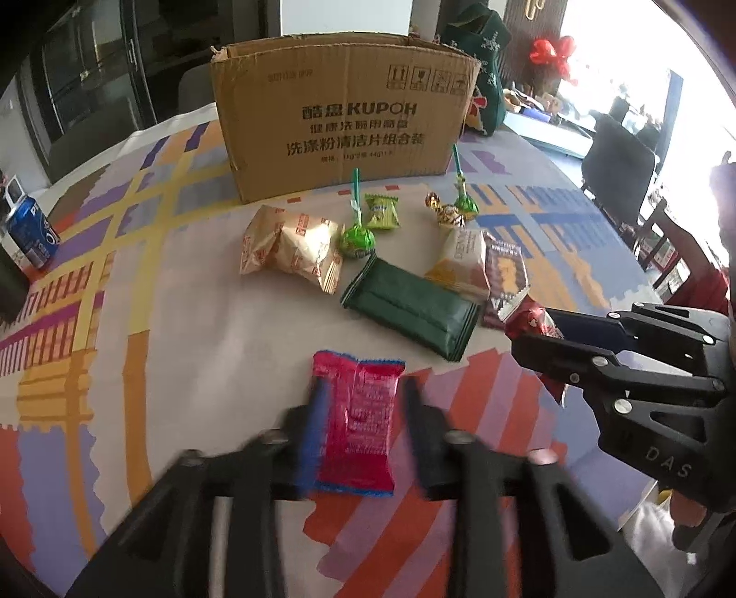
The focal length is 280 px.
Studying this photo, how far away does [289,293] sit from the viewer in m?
0.196

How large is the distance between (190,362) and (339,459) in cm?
11.8

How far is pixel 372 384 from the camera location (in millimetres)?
152

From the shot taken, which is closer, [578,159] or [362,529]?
[362,529]

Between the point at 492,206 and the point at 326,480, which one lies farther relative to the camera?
the point at 492,206

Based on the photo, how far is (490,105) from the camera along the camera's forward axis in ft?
1.037

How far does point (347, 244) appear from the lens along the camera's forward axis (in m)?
0.199

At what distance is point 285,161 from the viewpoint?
0.217 m

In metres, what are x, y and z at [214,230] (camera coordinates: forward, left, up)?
(0.225, 0.137, 0.075)

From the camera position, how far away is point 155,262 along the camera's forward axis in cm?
20.4

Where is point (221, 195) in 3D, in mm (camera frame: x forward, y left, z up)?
(253, 151, 124)

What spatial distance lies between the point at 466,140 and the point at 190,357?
0.444 meters

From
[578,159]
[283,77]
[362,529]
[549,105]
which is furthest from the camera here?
[578,159]

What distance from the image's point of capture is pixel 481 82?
291 mm

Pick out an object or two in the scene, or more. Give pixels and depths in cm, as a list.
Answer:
- dark green pouch (410,313): 18.3 cm
- beige bun packet (290,246): 17.7 cm
- pink snack packet (357,423): 13.9 cm

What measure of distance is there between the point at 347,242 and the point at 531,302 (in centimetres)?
13.0

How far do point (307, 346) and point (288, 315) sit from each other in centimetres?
2.7

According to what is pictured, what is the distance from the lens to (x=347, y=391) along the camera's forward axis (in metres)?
0.148
